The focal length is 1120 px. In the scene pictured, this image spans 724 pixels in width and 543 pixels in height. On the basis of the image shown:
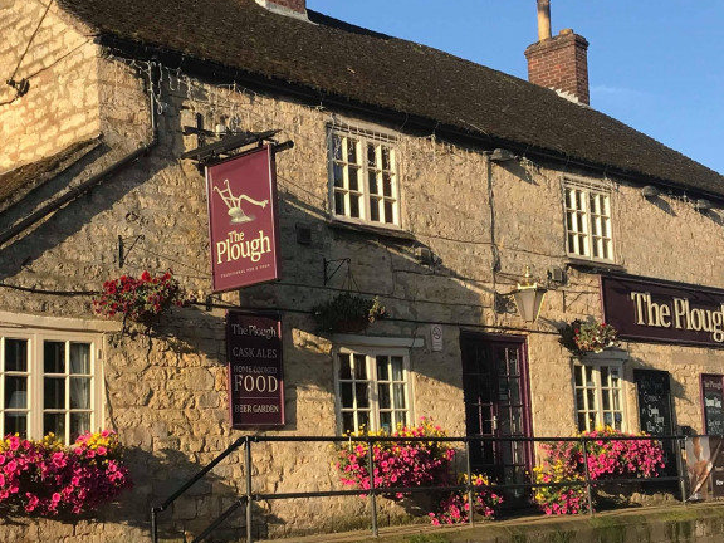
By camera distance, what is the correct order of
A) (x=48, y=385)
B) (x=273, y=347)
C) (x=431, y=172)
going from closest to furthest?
(x=48, y=385)
(x=273, y=347)
(x=431, y=172)

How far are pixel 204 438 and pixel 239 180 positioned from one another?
2.67 meters

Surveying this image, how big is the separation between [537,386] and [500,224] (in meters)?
2.32

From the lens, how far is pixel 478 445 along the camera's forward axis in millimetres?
14881

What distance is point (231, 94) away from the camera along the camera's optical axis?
12.8 meters

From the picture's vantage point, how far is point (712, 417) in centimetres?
1886

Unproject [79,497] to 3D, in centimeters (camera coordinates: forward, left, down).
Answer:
(975, 248, 199)

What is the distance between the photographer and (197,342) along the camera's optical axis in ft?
38.2

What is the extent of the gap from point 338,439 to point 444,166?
5446mm

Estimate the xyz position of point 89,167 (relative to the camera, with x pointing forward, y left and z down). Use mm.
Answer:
(11018, 2679, -1020)

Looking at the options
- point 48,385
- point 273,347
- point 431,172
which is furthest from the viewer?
point 431,172

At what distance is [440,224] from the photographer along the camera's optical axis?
48.9 ft

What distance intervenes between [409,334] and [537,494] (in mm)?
3037

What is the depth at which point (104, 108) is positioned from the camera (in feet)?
37.5

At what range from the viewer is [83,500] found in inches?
385

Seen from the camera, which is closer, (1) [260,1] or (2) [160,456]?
(2) [160,456]

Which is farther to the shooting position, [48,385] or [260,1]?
[260,1]

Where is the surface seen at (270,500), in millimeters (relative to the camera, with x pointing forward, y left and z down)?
(12288, 1006, 2534)

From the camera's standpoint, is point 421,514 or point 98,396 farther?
point 421,514

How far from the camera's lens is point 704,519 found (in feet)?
48.2

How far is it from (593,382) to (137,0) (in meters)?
8.44

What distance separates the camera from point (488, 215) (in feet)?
51.4

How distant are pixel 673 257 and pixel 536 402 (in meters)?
5.00
